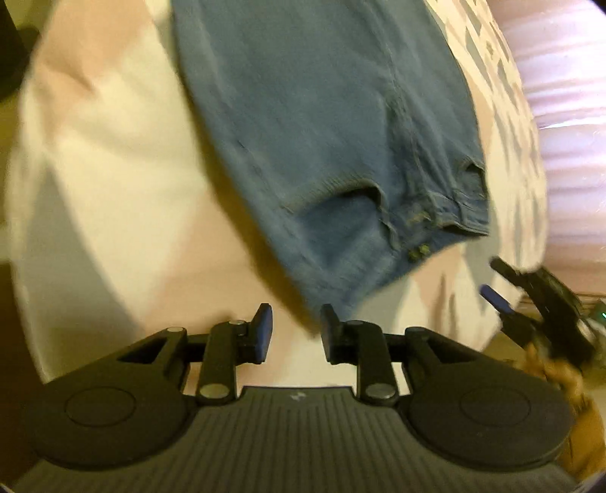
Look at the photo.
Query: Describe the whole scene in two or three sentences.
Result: A black gripper reaches toward a blue denim garment lying on a cover with a geometric pattern in cream, peach and grey. On the right, another dark gripper-like device is partly in view, and pale shiny fabric hangs near the upper right corner.
Query: Find the real distance, not the image one, between the surface at (71, 171) and the patchwork bedspread at (114, 190).
Result: 39 millimeters.
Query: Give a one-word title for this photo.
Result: Reaching
Query: Say the depth of the patchwork bedspread at (114, 190).
Result: 173 millimeters.
Query: Kindly provide the distance between the surface at (283, 181) and the surface at (313, 117).
Result: 67 millimeters.
Query: Does the gap between the lens and the surface at (69, 154) exceed 350 millimeters? (yes/no)
Result: No.
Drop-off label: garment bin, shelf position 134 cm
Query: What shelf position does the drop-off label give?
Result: 134 cm
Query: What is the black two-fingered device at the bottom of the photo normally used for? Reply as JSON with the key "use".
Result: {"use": "gripping and picking up objects"}
